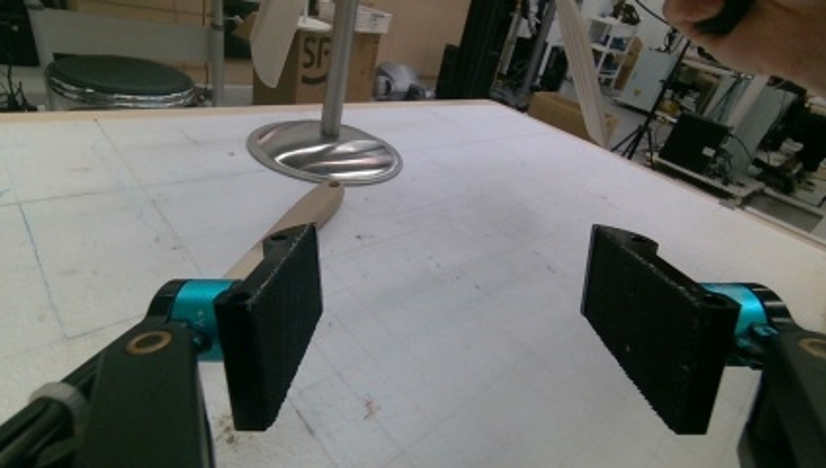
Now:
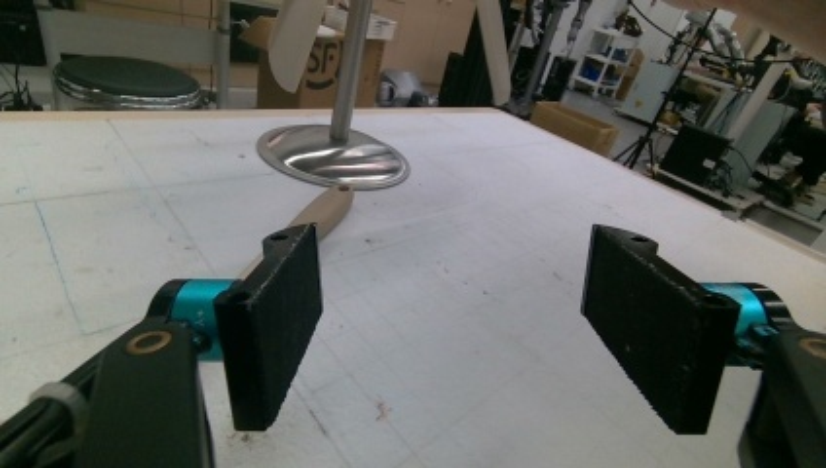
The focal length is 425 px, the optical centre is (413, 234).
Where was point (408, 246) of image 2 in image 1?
[399, 242]
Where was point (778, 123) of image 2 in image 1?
[778, 110]
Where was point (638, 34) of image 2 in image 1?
[635, 22]
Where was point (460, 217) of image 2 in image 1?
[453, 211]
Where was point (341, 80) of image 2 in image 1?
[331, 75]
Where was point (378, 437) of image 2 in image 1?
[366, 436]
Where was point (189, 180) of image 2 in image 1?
[178, 179]
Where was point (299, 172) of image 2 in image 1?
[288, 168]
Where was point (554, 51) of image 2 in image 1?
[551, 41]
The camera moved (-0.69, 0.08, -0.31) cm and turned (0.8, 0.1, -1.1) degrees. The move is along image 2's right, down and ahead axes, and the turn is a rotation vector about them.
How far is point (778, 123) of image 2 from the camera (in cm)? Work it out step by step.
Same point in image 1: (778, 110)
Lens distortion: small
Without the rotation = (778, 110) rotated by (-0.8, -0.1, 1.1) degrees = (778, 124)
Parallax in y = 124 − 123 = 1 px, too small to triangulate
Depth ≈ 263.6 cm
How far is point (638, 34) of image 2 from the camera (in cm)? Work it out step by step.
Same point in image 1: (635, 22)
Lens distortion: small
Without the rotation = (635, 22) rotated by (-0.8, -0.1, 1.1) degrees = (637, 34)
Parallax in x = 637 − 638 = -1 px, too small to triangulate
Depth ≈ 420.0 cm
